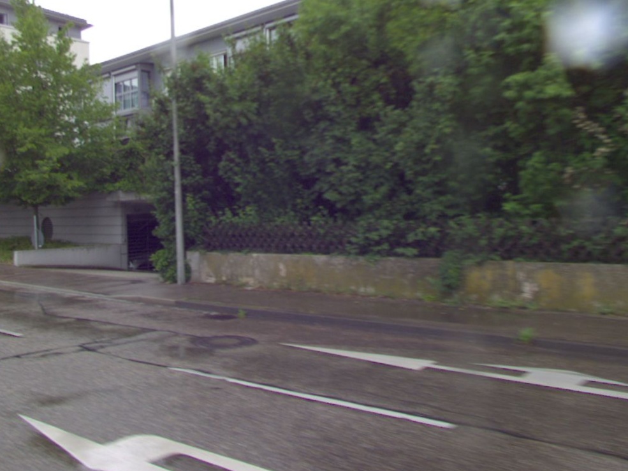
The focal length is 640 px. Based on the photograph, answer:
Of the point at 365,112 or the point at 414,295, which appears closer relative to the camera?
the point at 414,295

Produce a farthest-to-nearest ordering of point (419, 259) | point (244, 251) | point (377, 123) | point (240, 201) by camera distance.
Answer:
point (240, 201) > point (377, 123) > point (244, 251) > point (419, 259)

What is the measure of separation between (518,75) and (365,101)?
2897 millimetres

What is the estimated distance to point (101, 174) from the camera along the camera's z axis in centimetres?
2072

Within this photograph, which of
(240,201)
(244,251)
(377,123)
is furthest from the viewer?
(240,201)

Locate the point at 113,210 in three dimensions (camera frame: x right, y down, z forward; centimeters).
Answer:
(-701, -84, 2157)

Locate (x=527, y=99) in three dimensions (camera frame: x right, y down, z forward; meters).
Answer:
(3.35, -2.11, 10.60)

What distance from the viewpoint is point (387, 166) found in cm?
1126

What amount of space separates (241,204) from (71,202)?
984 cm

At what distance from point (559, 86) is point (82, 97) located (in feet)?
55.6

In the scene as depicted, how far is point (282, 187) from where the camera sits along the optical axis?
40.4 ft

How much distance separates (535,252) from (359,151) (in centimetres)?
331

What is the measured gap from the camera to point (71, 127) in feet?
69.1

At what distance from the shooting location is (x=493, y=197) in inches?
423

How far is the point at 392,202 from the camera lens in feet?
37.1

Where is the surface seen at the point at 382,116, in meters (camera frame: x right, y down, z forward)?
(1.15, -1.99, 11.15)

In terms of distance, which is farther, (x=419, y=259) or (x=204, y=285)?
(x=204, y=285)

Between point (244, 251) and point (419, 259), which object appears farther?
point (244, 251)

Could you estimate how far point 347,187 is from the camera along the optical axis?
11.2 metres

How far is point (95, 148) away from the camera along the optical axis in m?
20.1

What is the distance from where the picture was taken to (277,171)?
12.1 meters

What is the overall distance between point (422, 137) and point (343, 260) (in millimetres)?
2474

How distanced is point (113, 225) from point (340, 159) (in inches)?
502
